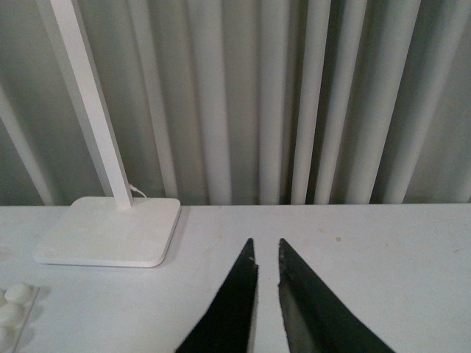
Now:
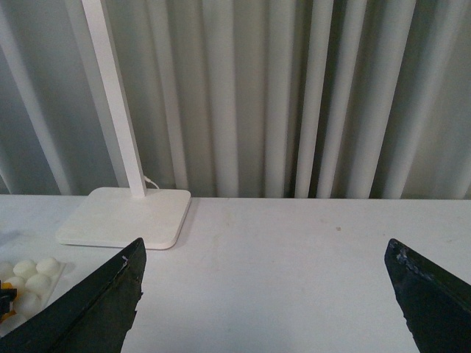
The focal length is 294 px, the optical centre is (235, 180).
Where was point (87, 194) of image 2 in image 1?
[69, 205]
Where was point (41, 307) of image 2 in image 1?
[14, 342]
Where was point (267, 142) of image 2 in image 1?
[261, 145]
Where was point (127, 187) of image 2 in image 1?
[112, 196]
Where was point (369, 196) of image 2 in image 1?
[370, 201]
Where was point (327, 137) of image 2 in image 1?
[325, 140]
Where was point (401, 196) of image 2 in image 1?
[403, 201]
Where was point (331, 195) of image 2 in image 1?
[330, 201]
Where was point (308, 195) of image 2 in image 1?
[305, 202]
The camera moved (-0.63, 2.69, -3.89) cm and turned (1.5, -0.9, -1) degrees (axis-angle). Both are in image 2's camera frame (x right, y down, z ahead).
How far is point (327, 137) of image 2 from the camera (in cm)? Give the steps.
Match in image 1: (325, 140)
Lens distortion: small
Without the rotation = (325, 140) rotated by (-1.5, 0.9, 1) degrees = (330, 149)
Disparity in y = 149 - 137 = 12 px
Pixels from centre = 149 - 180 = -31 px
Depth = (focal length * move down - pixels from centre * move ahead) / disparity = (294 * 2.69 - (-31) * (-3.89)) / 12 = (790.86 - 120.59) / 12 = 670.27 / 12 = 55.9 cm
